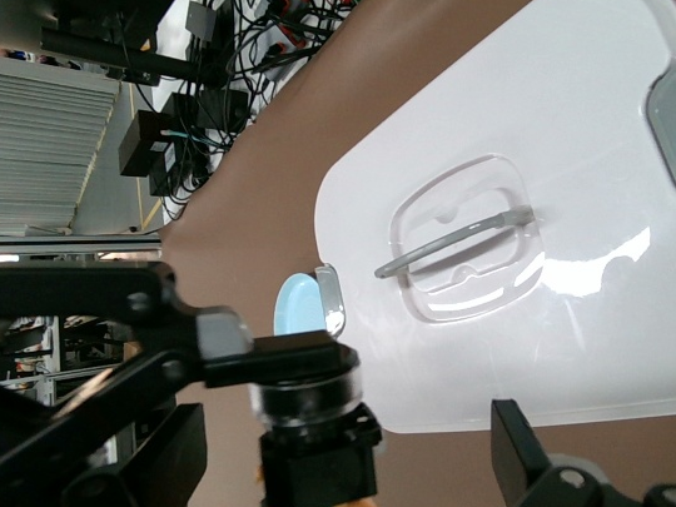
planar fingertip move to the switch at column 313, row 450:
10 millimetres to the left, 8 millimetres down
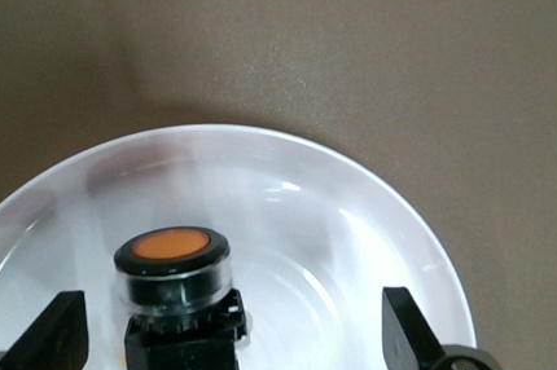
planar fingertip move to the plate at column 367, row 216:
45 millimetres to the right, 24 millimetres up
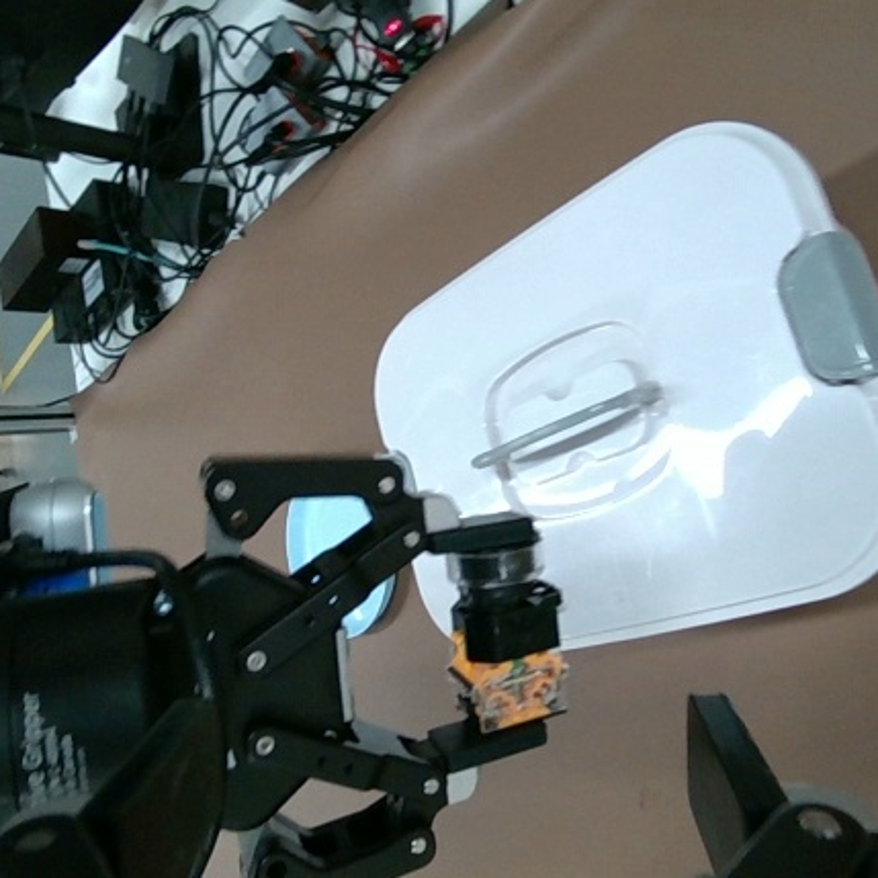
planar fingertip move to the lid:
95 millimetres to the right, 42 millimetres up
